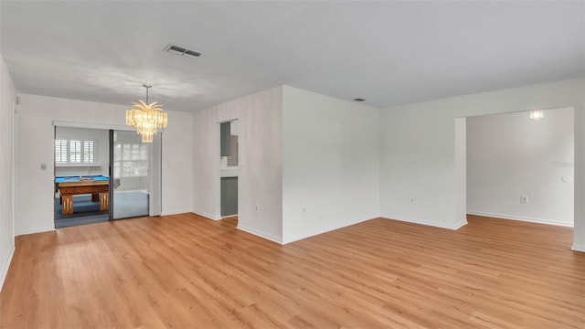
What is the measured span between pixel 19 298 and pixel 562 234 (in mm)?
7539

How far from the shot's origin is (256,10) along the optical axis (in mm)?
2113

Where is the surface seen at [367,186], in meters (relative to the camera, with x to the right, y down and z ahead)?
(1.67, 0.49, 6.09)

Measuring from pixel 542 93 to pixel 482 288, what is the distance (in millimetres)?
3351

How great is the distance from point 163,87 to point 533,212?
7.47 m

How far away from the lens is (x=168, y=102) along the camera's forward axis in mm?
5605

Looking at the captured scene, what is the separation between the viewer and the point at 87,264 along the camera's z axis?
11.4 ft

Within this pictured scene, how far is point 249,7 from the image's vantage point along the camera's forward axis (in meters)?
2.07

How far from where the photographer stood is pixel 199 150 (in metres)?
6.57

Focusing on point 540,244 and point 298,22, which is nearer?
point 298,22

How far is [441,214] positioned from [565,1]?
4100 millimetres

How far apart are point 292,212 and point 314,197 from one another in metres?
0.60

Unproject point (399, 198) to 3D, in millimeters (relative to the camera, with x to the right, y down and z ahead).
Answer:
(2359, 753, 6051)

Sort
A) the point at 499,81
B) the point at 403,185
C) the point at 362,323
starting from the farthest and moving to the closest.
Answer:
the point at 403,185, the point at 499,81, the point at 362,323

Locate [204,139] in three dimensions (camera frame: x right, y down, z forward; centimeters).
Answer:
(-205, -58, 640)

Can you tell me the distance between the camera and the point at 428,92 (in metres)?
4.84

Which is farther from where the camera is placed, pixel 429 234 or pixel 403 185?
pixel 403 185

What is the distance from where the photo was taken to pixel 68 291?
109 inches

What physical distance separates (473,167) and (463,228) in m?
1.93

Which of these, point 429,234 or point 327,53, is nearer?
point 327,53

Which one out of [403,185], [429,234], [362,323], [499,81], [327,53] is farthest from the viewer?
[403,185]

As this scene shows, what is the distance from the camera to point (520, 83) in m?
4.21

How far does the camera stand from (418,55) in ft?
10.1
